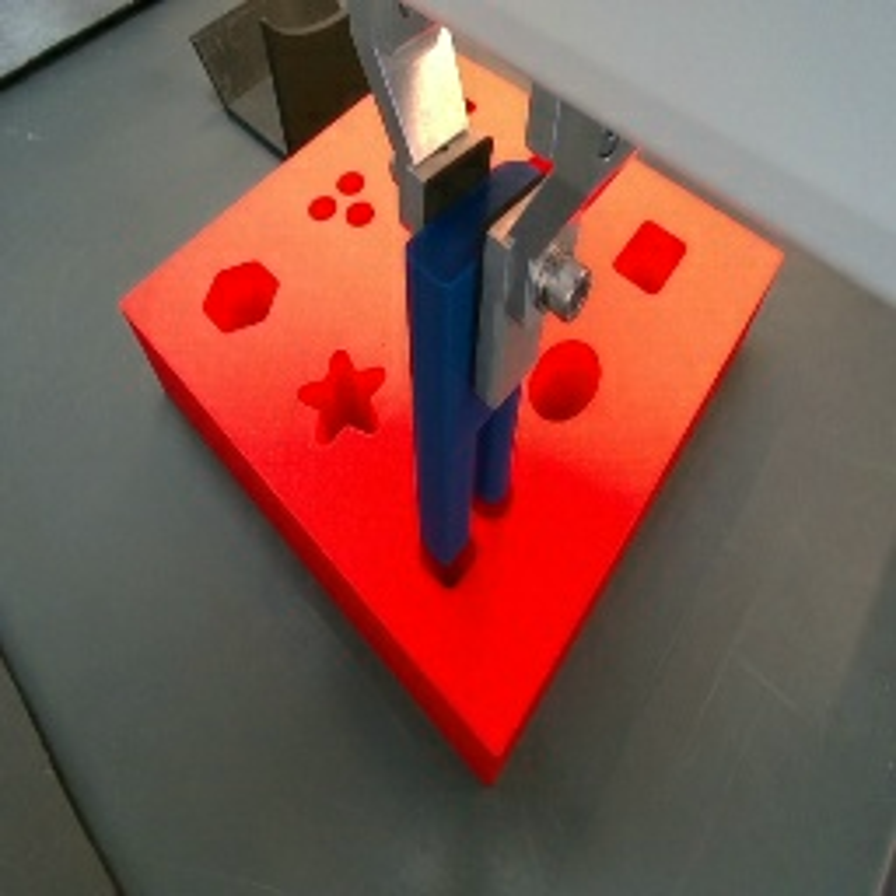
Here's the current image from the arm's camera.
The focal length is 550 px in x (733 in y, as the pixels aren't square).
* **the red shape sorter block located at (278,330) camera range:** 25cm.
